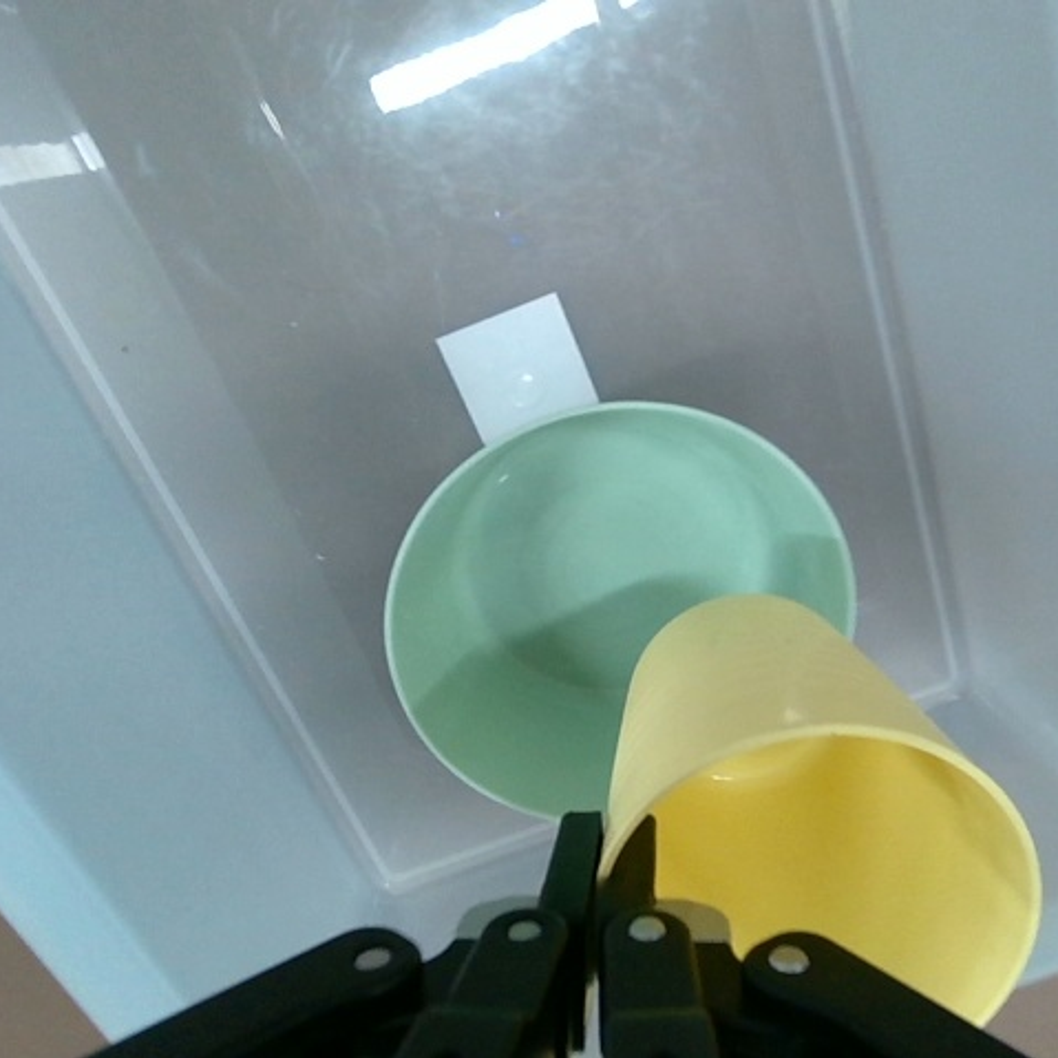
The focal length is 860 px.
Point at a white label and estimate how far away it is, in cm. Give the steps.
Pixel: (517, 367)
Opposite edges: (461, 393), (577, 345)
Size in the image = sqrt((577 - 461)^2 + (393 - 345)^2) = 126 px
Physical size ≈ 3.5 cm
Distance = focal length * physical size / size in the image = 860 * 3.5 / 126 = 23.9 cm
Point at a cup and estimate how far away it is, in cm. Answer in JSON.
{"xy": [831, 818], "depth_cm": 20.8}
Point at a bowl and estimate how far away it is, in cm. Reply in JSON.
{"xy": [566, 599], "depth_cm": 26.4}
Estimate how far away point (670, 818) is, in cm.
21.3
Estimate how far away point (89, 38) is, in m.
0.20
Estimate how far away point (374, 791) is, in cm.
28.0
